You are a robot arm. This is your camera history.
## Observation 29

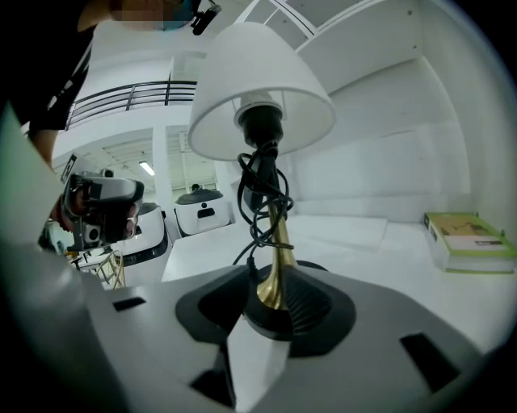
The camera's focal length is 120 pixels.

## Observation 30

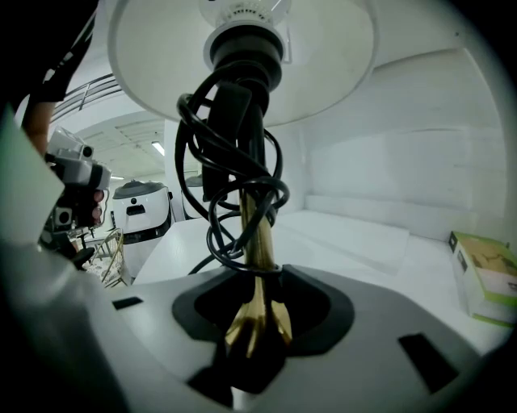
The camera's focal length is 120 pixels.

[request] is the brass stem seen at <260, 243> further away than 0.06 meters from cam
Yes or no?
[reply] yes
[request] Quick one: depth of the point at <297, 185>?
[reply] 0.509 meters
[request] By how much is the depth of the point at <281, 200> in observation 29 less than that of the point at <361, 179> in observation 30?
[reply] 0.195 meters
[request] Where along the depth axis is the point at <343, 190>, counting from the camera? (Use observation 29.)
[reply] 0.412 meters
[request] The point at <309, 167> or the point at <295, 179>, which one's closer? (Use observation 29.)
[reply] the point at <309, 167>
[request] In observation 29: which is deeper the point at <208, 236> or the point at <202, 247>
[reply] the point at <208, 236>
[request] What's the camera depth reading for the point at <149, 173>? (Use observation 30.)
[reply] 3.764 meters
